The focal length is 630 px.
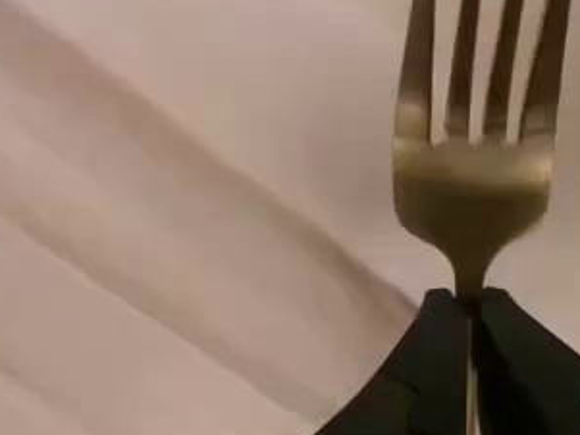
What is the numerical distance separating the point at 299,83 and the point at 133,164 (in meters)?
0.04

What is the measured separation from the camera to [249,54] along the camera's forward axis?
0.385 feet

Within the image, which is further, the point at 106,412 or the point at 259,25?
the point at 106,412

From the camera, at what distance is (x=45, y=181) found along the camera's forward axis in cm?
14.4

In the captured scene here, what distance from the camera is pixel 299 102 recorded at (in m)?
0.12

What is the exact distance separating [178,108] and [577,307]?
0.283ft

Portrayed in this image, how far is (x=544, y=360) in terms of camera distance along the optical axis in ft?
0.24

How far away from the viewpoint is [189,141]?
0.421 feet

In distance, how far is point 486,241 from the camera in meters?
0.10

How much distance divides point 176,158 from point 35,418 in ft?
0.28

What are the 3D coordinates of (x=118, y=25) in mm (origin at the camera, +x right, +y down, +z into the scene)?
(-31, -36, 124)

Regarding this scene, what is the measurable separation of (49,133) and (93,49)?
0.02 meters

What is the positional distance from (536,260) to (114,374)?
0.337 ft

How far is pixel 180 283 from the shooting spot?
0.14 meters

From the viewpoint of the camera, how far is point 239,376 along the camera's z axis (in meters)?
0.15

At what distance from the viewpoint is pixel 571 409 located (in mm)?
61

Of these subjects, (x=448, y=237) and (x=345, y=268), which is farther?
(x=345, y=268)

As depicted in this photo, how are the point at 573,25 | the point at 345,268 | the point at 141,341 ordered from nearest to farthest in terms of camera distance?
1. the point at 573,25
2. the point at 345,268
3. the point at 141,341

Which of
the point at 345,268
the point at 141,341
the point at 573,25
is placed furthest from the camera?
the point at 141,341

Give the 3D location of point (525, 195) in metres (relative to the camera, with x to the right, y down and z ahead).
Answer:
(0.037, -0.003, 0.093)

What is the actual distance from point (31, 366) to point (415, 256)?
102mm

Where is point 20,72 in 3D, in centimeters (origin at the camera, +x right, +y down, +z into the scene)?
(-5.2, -2.9, 13.6)

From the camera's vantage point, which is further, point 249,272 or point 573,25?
point 249,272
